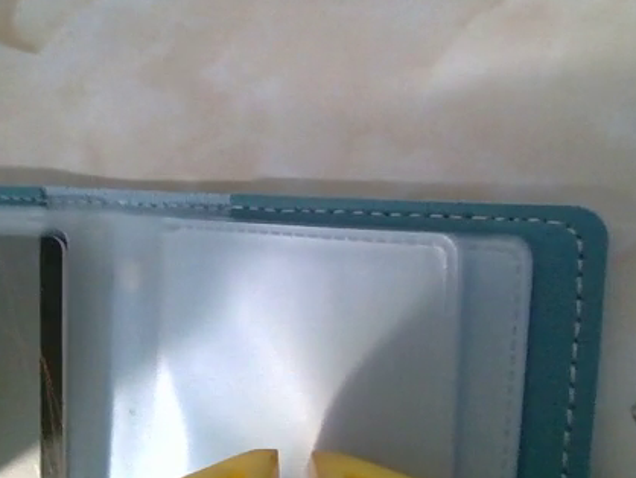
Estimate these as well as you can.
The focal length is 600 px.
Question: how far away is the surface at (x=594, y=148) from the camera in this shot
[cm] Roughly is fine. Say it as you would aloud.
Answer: nine centimetres

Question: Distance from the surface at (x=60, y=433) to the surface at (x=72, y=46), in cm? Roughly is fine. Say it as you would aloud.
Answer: eight centimetres

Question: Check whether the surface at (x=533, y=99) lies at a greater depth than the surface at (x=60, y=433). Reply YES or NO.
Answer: NO

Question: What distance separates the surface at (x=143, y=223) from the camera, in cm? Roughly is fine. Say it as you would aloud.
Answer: eleven centimetres

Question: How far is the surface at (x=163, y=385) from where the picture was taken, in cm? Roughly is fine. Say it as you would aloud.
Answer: ten centimetres

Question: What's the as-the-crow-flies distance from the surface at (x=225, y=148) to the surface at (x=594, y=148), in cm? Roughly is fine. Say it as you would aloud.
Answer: six centimetres

